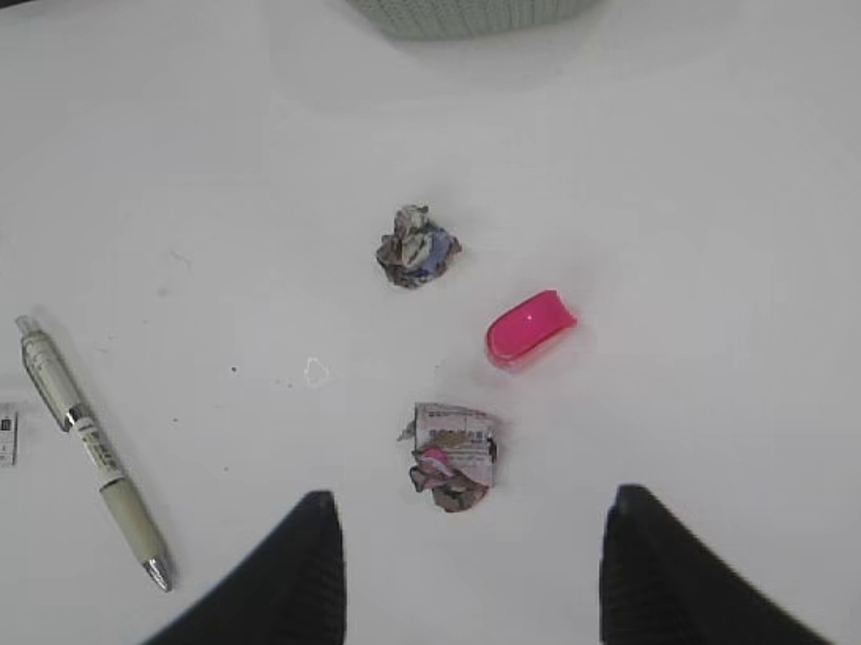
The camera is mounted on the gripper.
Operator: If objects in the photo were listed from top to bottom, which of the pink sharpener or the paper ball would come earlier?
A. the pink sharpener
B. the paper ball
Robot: A
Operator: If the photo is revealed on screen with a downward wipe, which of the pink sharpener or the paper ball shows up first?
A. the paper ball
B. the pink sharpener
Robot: B
